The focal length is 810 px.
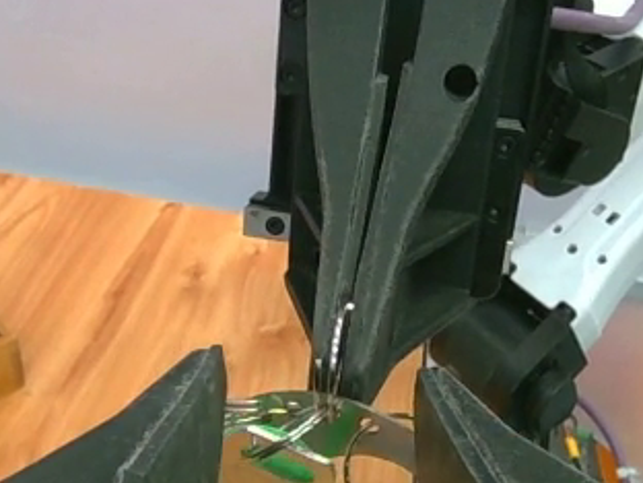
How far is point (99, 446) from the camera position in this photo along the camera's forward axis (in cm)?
9.6

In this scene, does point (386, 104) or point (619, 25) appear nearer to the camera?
point (386, 104)

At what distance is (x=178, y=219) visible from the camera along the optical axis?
76.7cm

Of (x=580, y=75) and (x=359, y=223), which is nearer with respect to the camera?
(x=359, y=223)

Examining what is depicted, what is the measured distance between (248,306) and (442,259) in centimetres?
47.0

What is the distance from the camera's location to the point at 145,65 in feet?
2.56

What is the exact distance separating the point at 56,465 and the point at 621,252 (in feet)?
1.42

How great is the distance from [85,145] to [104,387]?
0.34 meters

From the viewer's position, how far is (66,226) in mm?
740

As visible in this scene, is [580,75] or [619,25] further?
[619,25]

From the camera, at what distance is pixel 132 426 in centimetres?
10.4

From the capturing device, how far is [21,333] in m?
0.62

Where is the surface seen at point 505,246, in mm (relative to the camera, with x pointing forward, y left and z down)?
(229, -52, 2)

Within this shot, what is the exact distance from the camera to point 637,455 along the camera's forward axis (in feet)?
1.94

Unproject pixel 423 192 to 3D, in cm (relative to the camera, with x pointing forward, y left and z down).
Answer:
(17.9, -2.3, -1.1)

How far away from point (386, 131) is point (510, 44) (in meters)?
0.06

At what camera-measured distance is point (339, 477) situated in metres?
0.16

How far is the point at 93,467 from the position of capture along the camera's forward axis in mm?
89

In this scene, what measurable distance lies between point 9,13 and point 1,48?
0.04m

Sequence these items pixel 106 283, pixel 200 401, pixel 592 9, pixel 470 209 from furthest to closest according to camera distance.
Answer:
pixel 106 283
pixel 592 9
pixel 470 209
pixel 200 401

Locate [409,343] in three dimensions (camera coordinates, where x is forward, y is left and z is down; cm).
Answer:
(19.2, -2.1, 2.4)

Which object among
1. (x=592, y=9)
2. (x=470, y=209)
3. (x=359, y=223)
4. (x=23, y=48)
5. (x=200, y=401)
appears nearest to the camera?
(x=200, y=401)

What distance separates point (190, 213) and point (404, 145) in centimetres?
61.3
